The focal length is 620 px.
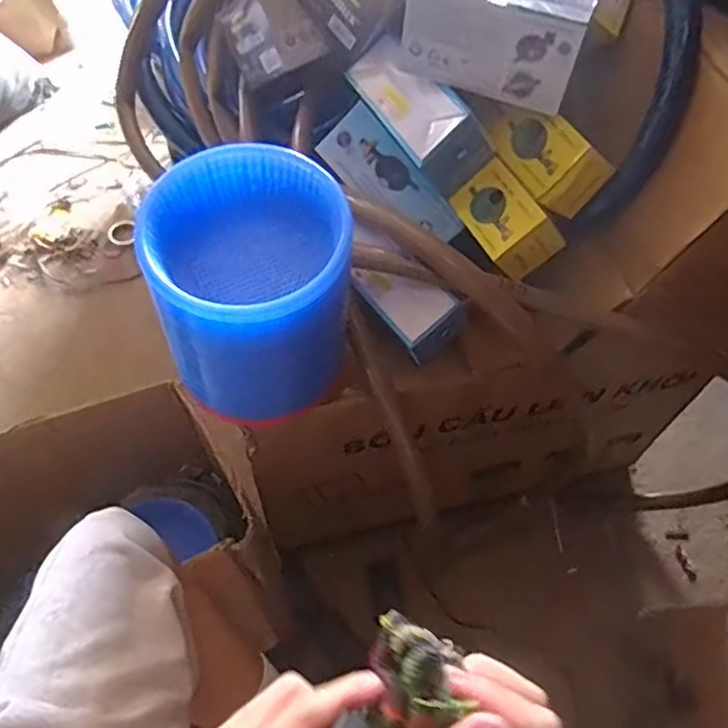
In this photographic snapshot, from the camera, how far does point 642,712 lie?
82.5 centimetres

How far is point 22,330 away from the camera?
4.438 feet

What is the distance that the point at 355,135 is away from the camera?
71.0cm

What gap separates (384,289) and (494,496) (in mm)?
531

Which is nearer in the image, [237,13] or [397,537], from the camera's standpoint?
[237,13]

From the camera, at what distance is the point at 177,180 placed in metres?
0.536

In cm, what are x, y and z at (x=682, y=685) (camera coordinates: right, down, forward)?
(41.0, 41.4, 77.3)

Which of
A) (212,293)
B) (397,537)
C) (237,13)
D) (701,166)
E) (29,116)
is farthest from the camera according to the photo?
(29,116)

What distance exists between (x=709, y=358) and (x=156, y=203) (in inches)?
29.26

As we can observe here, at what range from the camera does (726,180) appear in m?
0.588

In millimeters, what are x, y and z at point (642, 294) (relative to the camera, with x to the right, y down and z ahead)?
(300, -74, 668)

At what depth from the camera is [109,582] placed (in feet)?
1.865

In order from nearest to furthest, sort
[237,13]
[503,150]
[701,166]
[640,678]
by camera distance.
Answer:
[701,166], [503,150], [237,13], [640,678]

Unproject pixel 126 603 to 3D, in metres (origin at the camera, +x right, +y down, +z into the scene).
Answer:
(-0.217, 0.220, 0.564)

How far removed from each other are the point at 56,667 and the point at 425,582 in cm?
71.8

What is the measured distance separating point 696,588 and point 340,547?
24.71 inches

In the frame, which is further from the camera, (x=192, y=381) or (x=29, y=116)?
(x=29, y=116)

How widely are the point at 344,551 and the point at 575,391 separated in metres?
0.499

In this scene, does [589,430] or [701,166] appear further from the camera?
[589,430]

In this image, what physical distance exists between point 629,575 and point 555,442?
12.16 inches

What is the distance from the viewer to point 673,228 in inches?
24.81

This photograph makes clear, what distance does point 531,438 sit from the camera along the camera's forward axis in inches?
36.72

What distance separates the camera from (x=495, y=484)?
3.412ft
